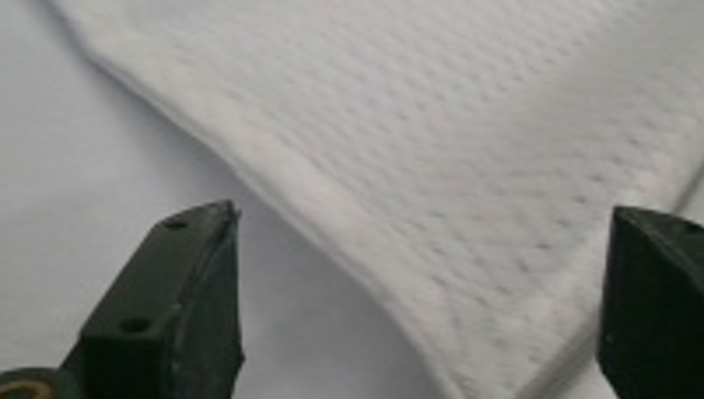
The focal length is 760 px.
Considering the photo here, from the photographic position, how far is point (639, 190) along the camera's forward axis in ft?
0.56

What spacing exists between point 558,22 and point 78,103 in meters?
0.12

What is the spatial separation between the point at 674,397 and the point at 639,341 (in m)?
0.01

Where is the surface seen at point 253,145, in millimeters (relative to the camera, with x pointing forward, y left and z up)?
(154, 20, 11)

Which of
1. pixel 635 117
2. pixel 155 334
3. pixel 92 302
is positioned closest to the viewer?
pixel 155 334

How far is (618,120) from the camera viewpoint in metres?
0.18

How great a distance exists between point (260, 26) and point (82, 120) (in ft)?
0.15

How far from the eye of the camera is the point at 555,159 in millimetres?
175

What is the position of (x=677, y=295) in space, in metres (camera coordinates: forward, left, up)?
(0.084, -0.036, -0.011)

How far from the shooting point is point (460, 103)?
179 millimetres

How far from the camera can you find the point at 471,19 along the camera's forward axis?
194 millimetres

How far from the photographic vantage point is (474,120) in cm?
17.8

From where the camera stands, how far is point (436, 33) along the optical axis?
0.615ft

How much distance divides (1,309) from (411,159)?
87mm

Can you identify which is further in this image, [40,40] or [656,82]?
[656,82]

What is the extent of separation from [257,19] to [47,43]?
45mm

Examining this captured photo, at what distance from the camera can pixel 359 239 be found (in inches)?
5.83

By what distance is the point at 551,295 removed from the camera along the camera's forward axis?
0.15 m

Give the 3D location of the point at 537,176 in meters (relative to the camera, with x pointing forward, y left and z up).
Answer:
(0.171, -0.042, 0.005)

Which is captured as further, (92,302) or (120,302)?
(92,302)

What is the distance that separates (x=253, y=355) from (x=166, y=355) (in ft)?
0.22

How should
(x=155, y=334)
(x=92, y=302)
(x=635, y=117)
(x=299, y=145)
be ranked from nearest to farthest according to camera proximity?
(x=155, y=334) < (x=92, y=302) < (x=299, y=145) < (x=635, y=117)
